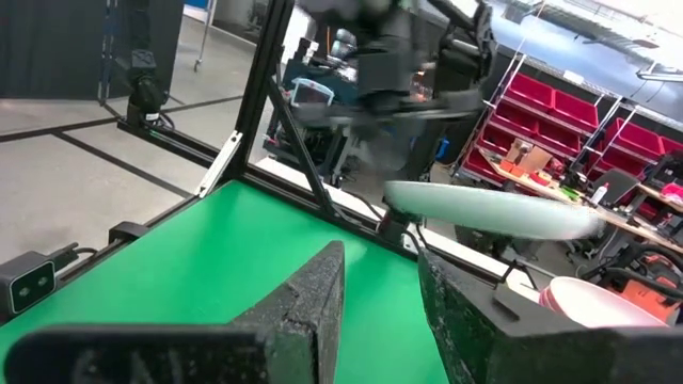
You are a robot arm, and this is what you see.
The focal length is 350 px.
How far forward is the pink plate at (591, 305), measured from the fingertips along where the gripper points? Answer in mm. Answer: 194 mm.
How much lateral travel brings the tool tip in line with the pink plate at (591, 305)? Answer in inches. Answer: 9.6 in to the right.
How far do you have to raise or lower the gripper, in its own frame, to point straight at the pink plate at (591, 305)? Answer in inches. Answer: 6.9 in down.
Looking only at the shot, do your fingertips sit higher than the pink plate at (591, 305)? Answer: Yes.
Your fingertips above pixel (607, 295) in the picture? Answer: Yes.
